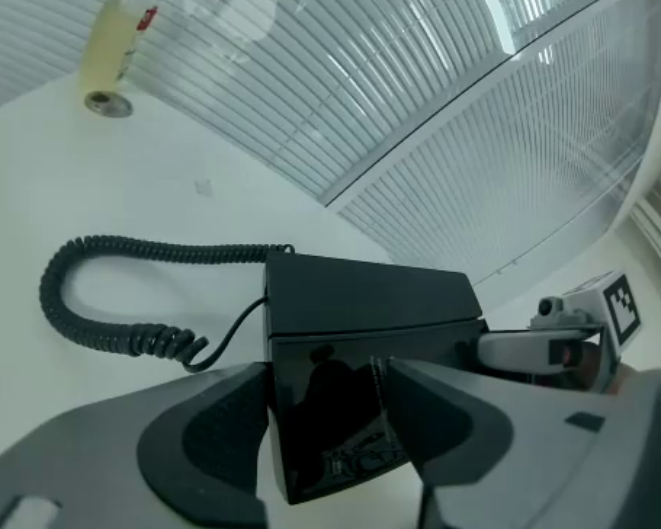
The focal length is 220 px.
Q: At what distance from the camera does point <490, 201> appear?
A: 0.631 m
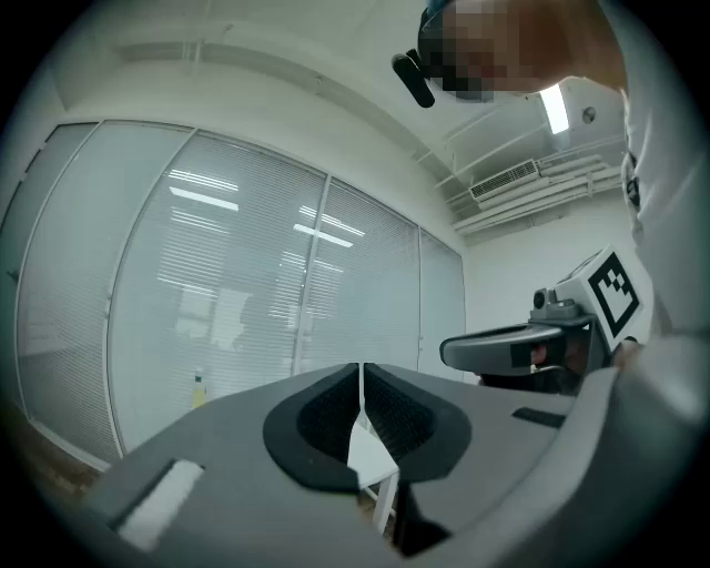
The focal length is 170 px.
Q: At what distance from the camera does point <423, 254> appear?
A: 1.757 m
